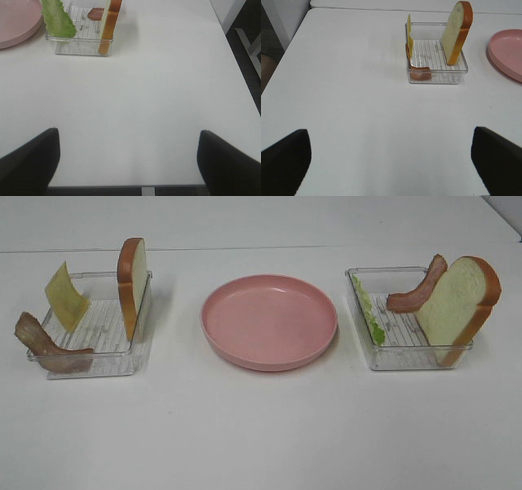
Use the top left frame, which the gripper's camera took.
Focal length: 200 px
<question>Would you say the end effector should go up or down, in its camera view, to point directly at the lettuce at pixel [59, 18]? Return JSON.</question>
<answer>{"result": "up"}</answer>
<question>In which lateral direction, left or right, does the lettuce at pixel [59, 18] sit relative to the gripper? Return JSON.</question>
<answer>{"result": "left"}</answer>
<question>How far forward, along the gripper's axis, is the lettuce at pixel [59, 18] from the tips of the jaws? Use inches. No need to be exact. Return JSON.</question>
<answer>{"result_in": 15}</answer>
